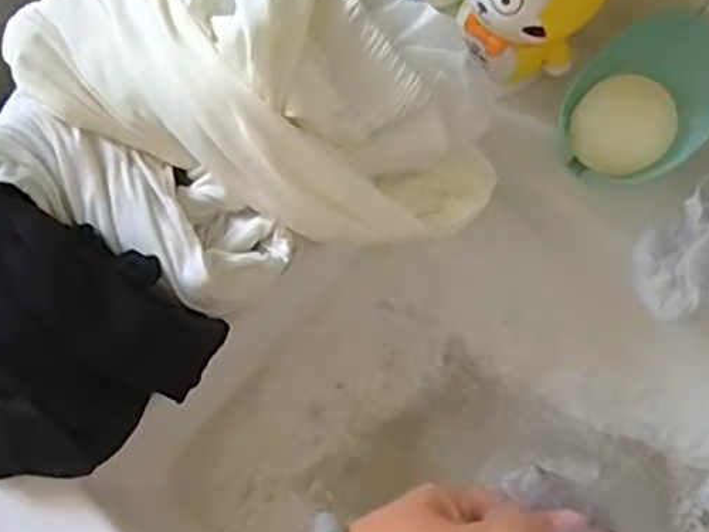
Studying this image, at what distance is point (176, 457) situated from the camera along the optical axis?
1.623 ft

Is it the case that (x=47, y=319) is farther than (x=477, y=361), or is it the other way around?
(x=477, y=361)

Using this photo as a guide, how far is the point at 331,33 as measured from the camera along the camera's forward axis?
0.40m

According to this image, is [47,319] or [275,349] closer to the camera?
[47,319]

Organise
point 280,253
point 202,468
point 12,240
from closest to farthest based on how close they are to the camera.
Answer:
1. point 12,240
2. point 280,253
3. point 202,468

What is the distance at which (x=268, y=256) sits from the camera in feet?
1.47

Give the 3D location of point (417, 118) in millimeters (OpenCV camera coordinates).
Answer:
(33, -79, 424)

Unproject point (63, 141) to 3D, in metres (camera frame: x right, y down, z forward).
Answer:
(-0.162, -0.069, 0.435)

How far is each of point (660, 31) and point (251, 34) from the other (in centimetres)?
24.3

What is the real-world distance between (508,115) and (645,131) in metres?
0.08

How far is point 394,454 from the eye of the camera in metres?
0.51

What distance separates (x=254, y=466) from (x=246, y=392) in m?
0.04

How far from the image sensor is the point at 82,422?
420 millimetres

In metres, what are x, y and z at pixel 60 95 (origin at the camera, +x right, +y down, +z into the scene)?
(-0.166, -0.096, 0.439)

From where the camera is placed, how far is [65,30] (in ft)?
1.44

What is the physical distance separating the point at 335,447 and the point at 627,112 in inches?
10.71

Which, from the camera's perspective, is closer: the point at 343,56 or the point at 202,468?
the point at 343,56

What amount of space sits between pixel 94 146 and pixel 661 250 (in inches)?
13.22

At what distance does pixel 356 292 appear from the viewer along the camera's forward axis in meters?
0.52

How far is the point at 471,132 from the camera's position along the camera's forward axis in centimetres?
44.1

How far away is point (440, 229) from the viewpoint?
460mm

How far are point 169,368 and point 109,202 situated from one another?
0.321ft

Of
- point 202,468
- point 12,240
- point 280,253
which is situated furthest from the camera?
point 202,468
